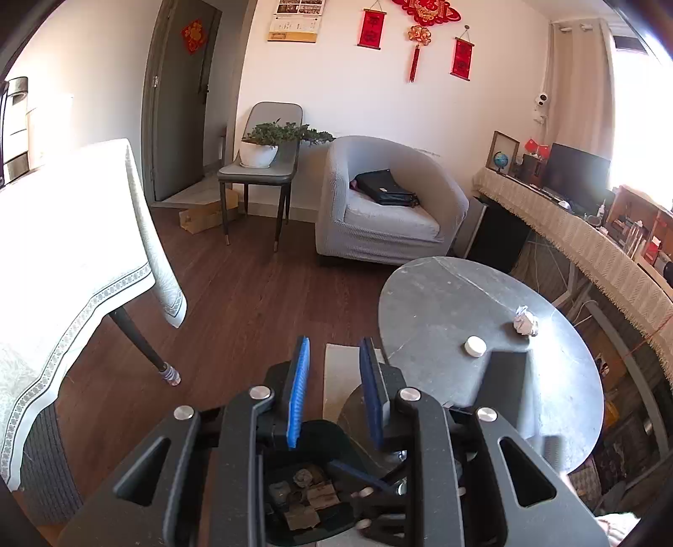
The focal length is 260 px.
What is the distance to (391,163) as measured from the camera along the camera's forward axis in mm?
1457

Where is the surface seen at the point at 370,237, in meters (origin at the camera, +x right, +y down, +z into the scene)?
(0.168, -0.192, 1.183)

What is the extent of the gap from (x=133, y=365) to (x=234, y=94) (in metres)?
1.655

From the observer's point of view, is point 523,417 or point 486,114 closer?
point 523,417

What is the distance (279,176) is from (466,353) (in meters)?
1.178

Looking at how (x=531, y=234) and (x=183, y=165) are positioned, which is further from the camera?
(x=183, y=165)

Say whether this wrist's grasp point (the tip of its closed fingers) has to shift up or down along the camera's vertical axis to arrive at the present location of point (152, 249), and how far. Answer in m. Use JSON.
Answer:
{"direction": "up", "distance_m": 0.092}

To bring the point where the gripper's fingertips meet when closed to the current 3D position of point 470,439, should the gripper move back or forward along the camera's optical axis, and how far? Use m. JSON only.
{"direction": "back", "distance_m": 0.069}

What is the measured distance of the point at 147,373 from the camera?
2.206 feet

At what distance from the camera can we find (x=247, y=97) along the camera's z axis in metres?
1.319

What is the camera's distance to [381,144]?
1.431 meters

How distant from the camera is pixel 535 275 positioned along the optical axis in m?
1.408

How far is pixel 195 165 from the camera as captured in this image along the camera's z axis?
88.48 inches

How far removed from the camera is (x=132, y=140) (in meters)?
1.335

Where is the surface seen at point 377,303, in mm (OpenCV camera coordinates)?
(201, 117, 1197)

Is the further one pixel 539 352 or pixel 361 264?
pixel 361 264

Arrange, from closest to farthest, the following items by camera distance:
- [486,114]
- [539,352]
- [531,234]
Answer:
[539,352], [486,114], [531,234]

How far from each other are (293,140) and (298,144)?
53mm

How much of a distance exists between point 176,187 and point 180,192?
6.7cm

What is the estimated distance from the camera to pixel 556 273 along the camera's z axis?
1209 mm

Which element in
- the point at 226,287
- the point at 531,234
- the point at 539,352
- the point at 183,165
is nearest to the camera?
the point at 539,352

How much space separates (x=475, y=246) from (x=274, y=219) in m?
1.429

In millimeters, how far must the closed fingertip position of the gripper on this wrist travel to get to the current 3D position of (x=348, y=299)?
1064

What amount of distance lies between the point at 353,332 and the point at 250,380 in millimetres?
446

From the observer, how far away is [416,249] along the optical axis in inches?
48.31

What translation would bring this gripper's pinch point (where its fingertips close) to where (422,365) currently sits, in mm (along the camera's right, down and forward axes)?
(104, 67, 149)

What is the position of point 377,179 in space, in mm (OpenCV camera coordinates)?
(256, -579, 1422)
